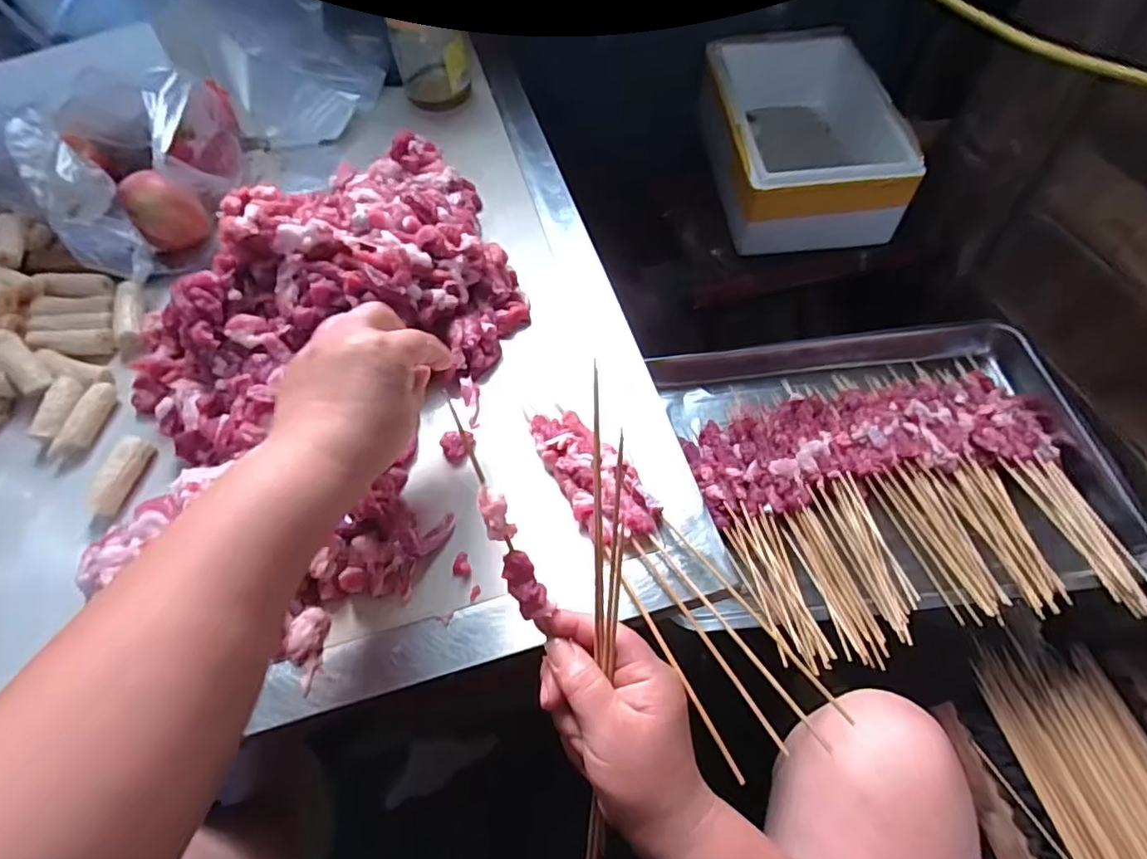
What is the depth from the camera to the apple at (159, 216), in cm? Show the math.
Edges: (139, 171), (191, 249)
Real size across the line of sight ≈ 8.4 cm
Size in the image = √((191 − 139)² + (249 − 171)²) = 94 px
Focal length ≈ 570 px
Depth = focal length × real size / size in the image = 570 × 8.4 / 94 = 50.9 cm
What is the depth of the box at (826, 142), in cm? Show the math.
Edges: (705, 148), (922, 149)
Real size across the line of sight ≈ 32.0 cm
Size in the image = √((922 − 705)² + (149 − 148)²) = 217 px
Depth = focal length × real size / size in the image = 570 × 32.0 / 217 = 84.1 cm
